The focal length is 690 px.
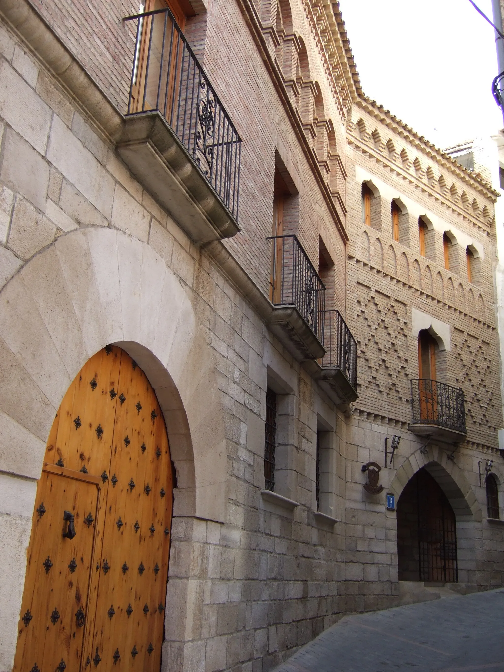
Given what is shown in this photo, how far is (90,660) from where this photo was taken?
4195 millimetres

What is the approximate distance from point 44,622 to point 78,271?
1.92m

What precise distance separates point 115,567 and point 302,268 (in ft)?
15.5

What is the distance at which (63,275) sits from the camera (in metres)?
3.67

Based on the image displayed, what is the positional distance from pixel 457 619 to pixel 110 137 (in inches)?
357

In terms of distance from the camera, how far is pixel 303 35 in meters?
10.3

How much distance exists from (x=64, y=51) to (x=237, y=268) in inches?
109

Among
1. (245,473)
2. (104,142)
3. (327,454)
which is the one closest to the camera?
(104,142)

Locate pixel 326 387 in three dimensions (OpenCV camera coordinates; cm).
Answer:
(103, 71, 961)

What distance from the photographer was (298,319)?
7.23 metres

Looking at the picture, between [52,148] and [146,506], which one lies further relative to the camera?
[146,506]

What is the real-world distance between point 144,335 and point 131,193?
36.9 inches

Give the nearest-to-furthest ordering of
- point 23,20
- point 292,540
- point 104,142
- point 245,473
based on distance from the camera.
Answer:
point 23,20 < point 104,142 < point 245,473 < point 292,540

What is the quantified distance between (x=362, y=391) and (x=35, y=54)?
9150 millimetres

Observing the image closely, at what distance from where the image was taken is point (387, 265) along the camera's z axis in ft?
44.0

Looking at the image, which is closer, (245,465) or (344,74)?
(245,465)

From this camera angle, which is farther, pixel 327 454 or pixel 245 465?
pixel 327 454

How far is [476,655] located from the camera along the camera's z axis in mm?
7934

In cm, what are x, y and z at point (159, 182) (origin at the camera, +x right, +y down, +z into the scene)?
(-63, -105, 471)

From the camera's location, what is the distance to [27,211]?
345cm

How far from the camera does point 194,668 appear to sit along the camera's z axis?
16.3 ft

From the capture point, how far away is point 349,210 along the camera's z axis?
1291 cm

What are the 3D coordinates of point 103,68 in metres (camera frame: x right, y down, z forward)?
(-0.93, -1.67, 4.32)
